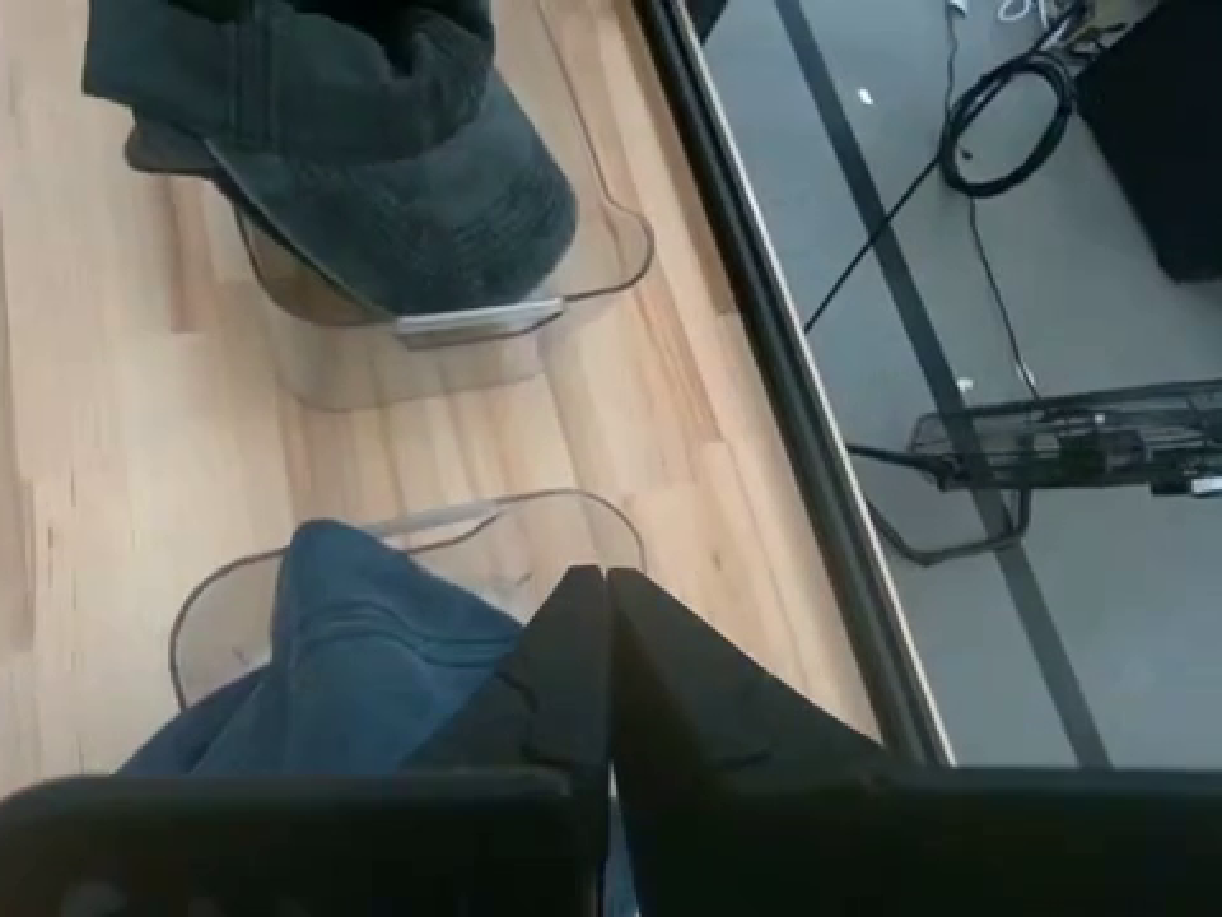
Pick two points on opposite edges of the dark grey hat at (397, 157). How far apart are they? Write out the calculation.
Real span ≈ 17.0 cm
Endpoints: (128, 157), (551, 157)
Span in the image = 551 - 128 = 423 px
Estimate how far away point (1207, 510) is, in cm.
174.9
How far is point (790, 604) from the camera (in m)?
0.443
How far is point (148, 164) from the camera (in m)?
0.302
